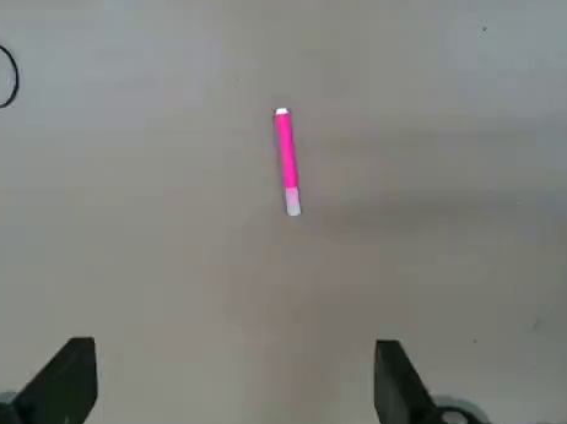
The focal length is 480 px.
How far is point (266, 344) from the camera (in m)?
0.643
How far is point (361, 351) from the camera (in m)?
0.645
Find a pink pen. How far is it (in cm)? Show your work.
Pixel: (287, 158)
Endpoints: (282, 107), (294, 216)
Apparent span = sqrt((294 - 282)**2 + (216 - 107)**2) = 110 px
Actual span ~ 13.5 cm
Distance from the camera = focal length * actual span / apparent span = 480 * 13.5 / 110 = 58.9 cm
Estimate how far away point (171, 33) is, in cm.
56.0
